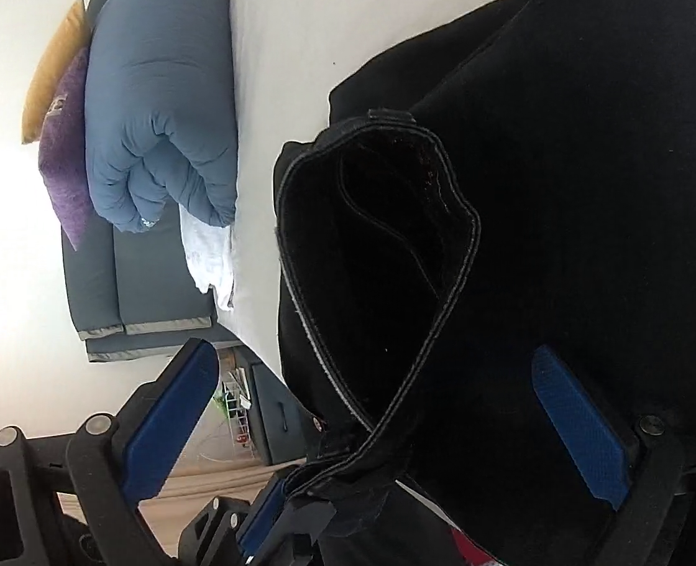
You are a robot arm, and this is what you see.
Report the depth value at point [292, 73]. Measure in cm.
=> Depth: 39.4 centimetres.
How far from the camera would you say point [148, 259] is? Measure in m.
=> It's about 1.440 metres away.
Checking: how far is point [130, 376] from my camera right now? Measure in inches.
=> Roughly 59.9 inches from the viewpoint.
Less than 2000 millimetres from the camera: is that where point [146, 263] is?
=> yes
